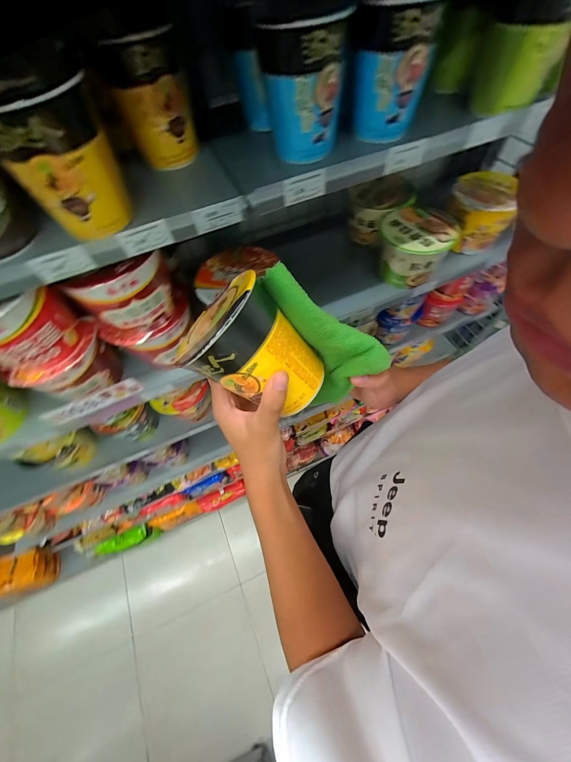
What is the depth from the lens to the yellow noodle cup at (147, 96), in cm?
36.3
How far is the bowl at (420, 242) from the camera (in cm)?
56.3
